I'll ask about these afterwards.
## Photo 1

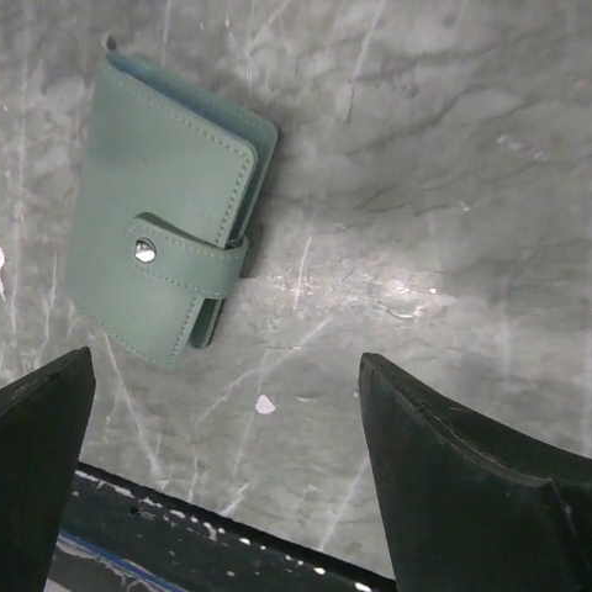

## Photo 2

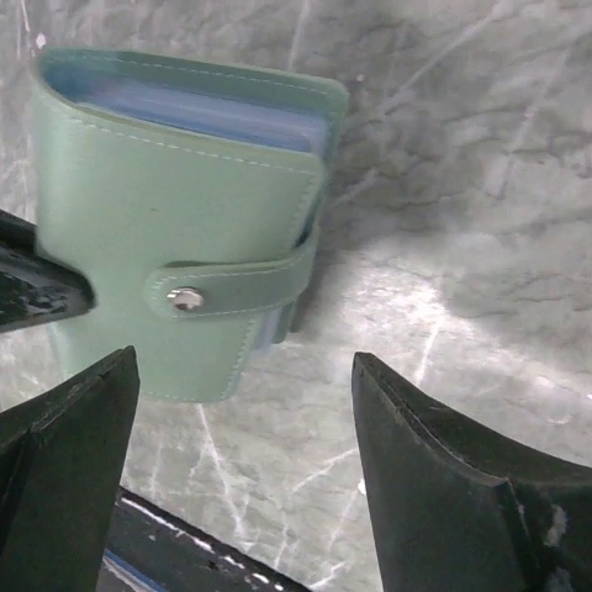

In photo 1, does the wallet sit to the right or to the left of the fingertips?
Left
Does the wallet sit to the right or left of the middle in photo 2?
Left
